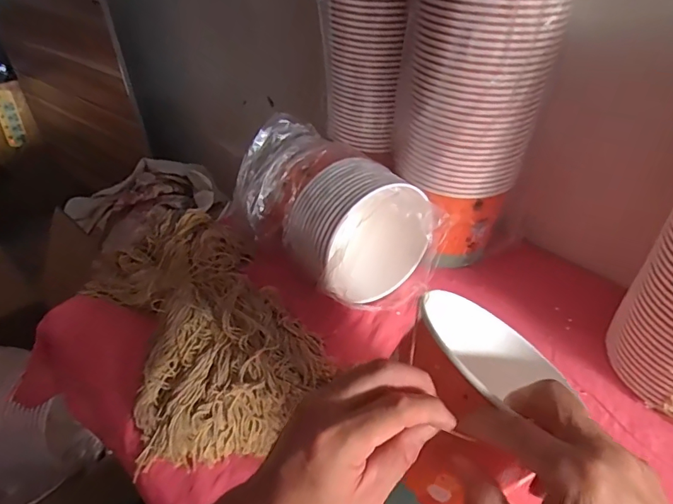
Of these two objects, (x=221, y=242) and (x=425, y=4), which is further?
(x=221, y=242)

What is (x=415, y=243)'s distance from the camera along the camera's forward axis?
2.050 feet

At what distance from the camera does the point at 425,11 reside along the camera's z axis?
0.51 meters

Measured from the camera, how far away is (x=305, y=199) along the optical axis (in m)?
0.59

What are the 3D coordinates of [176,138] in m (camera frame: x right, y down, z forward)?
(-0.507, -0.363, 1.495)

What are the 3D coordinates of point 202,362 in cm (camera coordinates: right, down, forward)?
(-14.7, 12.2, 51.8)

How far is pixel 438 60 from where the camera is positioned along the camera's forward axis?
1.655 ft

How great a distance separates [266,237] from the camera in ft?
2.08

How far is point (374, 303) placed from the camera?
61.4 cm

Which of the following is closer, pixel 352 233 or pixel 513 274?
pixel 352 233

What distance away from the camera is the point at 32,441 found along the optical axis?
705 mm

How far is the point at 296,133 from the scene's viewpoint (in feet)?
2.28

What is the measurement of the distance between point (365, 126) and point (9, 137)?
6.090ft

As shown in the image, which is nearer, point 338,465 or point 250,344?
point 338,465

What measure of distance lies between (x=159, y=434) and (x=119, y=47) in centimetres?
118.9

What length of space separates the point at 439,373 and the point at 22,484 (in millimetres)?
748

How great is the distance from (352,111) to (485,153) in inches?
8.16

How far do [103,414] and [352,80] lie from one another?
21.84 inches

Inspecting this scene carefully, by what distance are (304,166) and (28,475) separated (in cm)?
64.5

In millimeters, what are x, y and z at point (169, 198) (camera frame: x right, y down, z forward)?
(-422, -135, 1186)

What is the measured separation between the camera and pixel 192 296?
572mm

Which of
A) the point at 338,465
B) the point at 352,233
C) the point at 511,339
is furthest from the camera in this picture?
the point at 352,233

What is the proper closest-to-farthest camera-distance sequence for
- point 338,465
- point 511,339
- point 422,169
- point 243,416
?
point 338,465 < point 511,339 < point 243,416 < point 422,169
